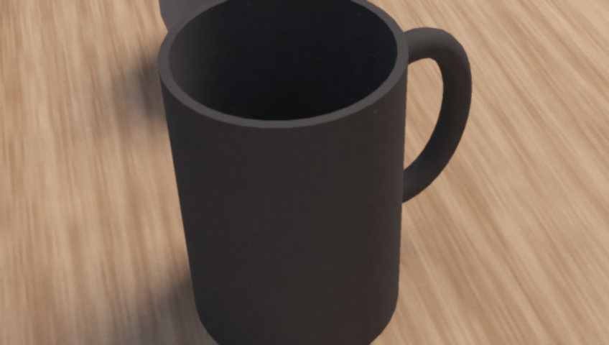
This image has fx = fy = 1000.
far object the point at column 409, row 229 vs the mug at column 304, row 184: The point at column 409, row 229.
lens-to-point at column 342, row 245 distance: 291 mm.
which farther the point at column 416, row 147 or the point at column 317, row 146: The point at column 416, row 147.
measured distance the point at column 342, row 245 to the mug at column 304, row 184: 29 mm.
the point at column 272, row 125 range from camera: 258 mm.
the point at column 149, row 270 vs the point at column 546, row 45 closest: The point at column 149, row 270.
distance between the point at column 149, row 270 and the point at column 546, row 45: 212 mm.
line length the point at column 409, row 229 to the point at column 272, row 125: 125 mm.
